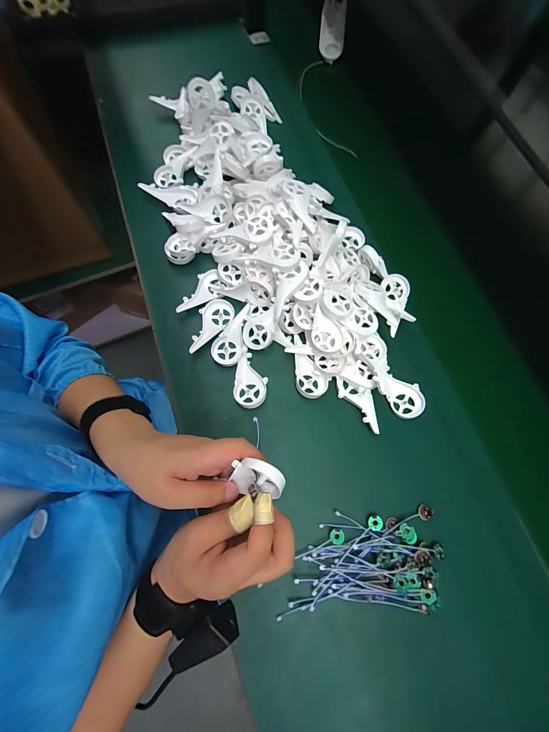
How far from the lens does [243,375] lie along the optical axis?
0.426 metres

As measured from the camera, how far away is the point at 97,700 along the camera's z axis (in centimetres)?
28.8

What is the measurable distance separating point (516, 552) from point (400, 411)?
0.211m

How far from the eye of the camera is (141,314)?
3.709ft

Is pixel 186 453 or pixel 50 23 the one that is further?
pixel 50 23

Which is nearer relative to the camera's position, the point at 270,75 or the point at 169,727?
the point at 270,75

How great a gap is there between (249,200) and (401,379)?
363mm

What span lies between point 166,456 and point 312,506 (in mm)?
208

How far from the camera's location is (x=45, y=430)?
0.279 m

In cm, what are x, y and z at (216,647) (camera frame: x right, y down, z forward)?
(-5.1, 24.7, 26.4)

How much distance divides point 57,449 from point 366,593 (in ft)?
1.183

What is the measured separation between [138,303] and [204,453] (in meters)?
0.916

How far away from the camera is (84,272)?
2.467 feet

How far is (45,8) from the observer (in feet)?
2.103

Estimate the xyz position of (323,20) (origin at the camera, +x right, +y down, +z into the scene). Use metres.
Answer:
(0.105, -0.743, 0.648)

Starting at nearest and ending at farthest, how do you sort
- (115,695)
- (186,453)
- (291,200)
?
(186,453) → (115,695) → (291,200)

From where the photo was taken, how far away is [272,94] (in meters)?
0.630

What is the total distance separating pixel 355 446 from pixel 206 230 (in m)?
0.390

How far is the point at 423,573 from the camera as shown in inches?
13.87

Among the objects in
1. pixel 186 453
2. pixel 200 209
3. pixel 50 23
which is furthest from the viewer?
pixel 50 23

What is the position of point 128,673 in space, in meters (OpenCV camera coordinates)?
(-0.148, 0.312, 0.305)

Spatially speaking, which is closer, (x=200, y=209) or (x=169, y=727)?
(x=200, y=209)

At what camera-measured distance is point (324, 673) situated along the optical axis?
33.2 cm
